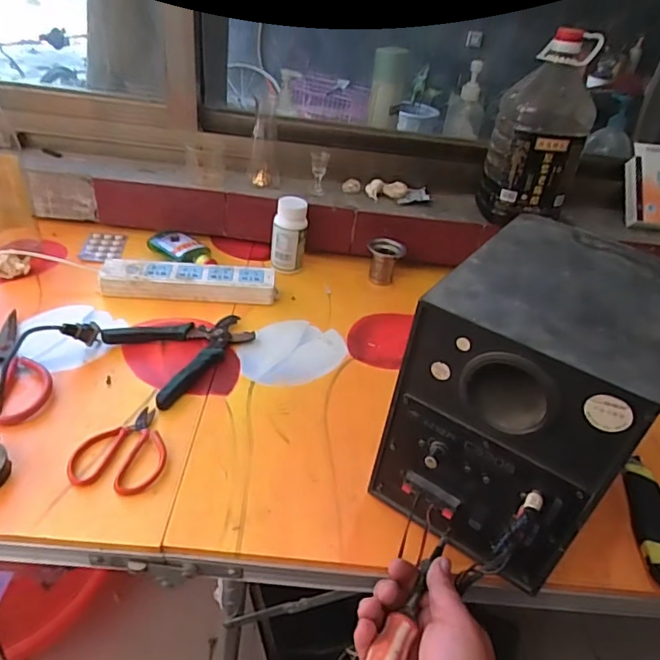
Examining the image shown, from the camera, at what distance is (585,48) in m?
0.70

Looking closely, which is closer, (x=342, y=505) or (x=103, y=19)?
(x=342, y=505)

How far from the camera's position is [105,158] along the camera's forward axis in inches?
33.75

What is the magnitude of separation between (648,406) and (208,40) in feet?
6.30

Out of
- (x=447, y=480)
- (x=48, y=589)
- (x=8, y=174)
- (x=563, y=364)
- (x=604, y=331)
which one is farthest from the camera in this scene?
(x=48, y=589)

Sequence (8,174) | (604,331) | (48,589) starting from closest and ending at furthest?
(604,331) < (8,174) < (48,589)

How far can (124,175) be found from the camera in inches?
32.52

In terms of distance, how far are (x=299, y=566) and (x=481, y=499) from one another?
0.16m

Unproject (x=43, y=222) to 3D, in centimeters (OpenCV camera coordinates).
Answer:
(-44.8, -16.8, 83.0)

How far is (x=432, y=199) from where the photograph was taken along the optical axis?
2.848ft

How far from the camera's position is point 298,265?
31.87 inches

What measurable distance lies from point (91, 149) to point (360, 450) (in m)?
0.68

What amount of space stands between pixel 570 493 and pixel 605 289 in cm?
16.3

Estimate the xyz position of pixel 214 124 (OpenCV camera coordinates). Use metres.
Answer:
(-0.186, -0.330, 0.853)

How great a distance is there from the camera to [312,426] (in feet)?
1.87

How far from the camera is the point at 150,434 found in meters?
0.52

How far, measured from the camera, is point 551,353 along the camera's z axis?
13.49 inches

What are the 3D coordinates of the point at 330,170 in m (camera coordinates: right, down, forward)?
(0.002, -0.265, 0.881)

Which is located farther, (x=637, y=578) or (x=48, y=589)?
(x=48, y=589)

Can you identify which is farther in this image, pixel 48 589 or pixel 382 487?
pixel 48 589

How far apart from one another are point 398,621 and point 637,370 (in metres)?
0.24

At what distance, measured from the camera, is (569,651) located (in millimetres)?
890

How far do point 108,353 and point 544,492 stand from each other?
1.603ft
